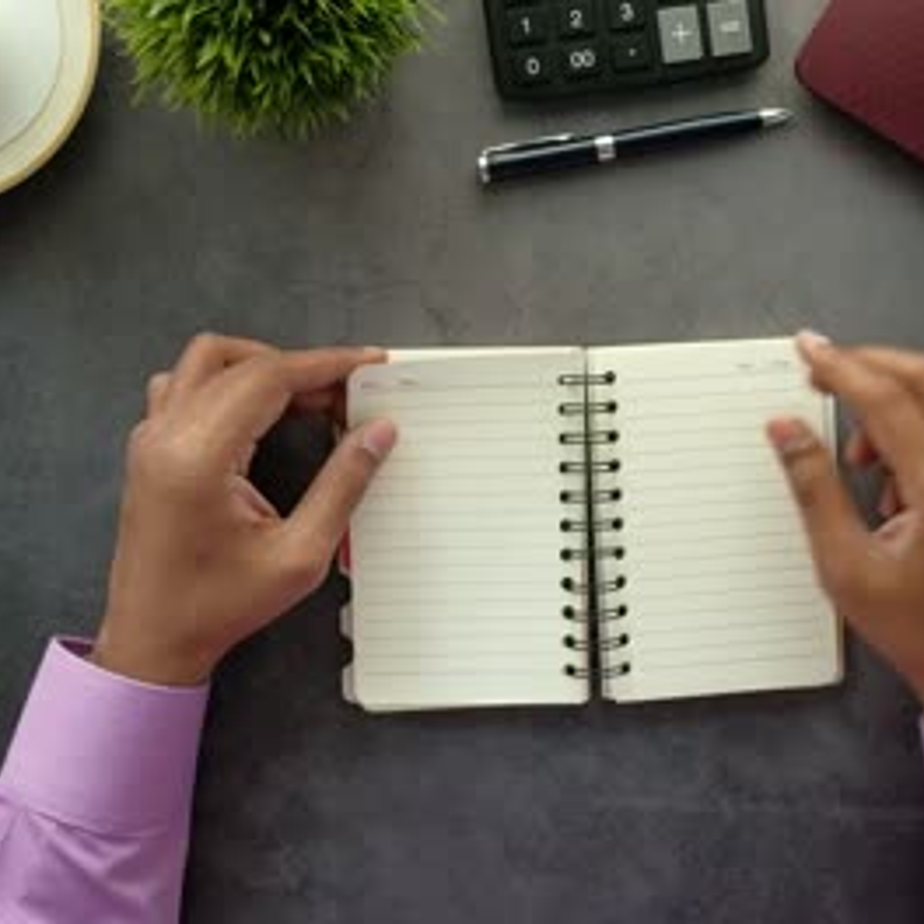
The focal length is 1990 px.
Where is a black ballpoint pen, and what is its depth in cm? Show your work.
Position in the image: (617, 145)
Edge pixels: (481, 166), (792, 113)
Apparent size = √((792 − 481)² + (166 − 113)²) = 315 px
Real size ≈ 13.6 cm
Depth = focal length × real size ÷ apparent size = 1990 × 13.6 ÷ 315 = 85.9 cm
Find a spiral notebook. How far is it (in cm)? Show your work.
Position in the image: (582, 530)
Edge pixels: (351, 544), (796, 512)
Apparent size = √((796 − 351)² + (544 − 512)²) = 446 px
Real size ≈ 19.4 cm
Depth = focal length × real size ÷ apparent size = 1990 × 19.4 ÷ 446 = 86.6 cm
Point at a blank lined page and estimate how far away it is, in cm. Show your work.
Position in the image: (715, 523)
Edge pixels: (698, 344), (729, 691)
Apparent size = √((729 − 698)² + (691 − 344)²) = 348 px
Real size ≈ 15.1 cm
Depth = focal length × real size ÷ apparent size = 1990 × 15.1 ÷ 348 = 86.3 cm
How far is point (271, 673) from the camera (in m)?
0.881
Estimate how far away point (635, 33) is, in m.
0.850
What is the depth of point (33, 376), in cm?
87.9
